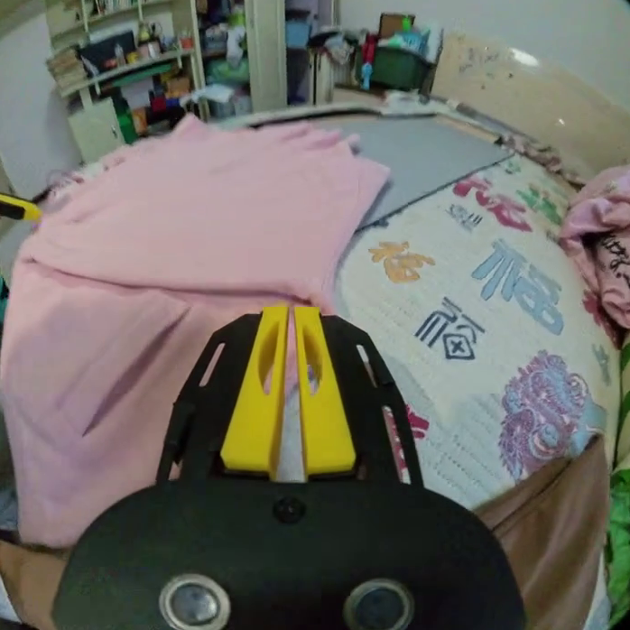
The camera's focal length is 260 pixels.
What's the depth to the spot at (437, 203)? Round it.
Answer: About 20 inches.
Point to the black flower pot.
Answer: This image doesn't seem to have a black flower pot in it.
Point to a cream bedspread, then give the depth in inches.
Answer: (491, 298), 14 inches
